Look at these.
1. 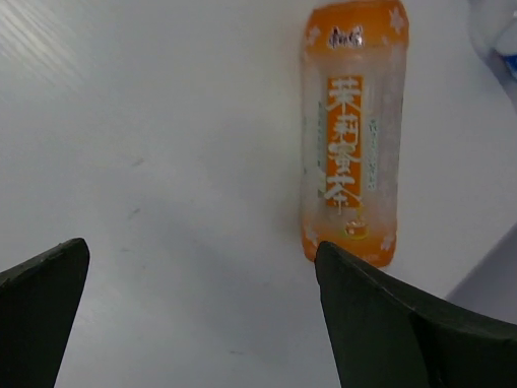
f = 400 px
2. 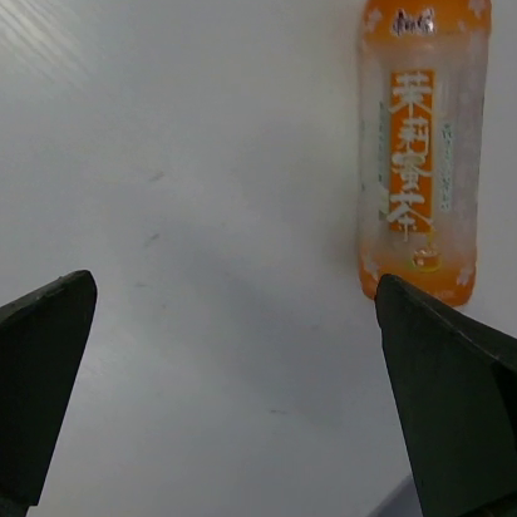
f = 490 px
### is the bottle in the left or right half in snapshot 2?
right

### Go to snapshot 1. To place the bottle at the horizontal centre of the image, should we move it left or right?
left

